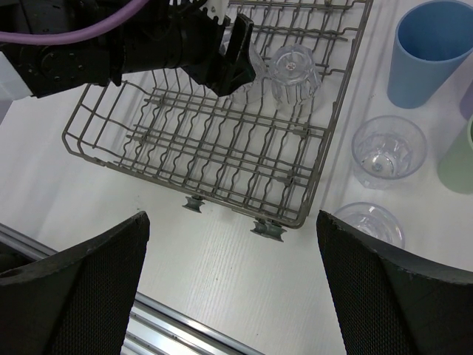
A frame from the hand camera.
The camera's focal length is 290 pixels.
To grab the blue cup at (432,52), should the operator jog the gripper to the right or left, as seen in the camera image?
right
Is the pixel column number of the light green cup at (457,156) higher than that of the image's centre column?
yes
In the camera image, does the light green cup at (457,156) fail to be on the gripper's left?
yes
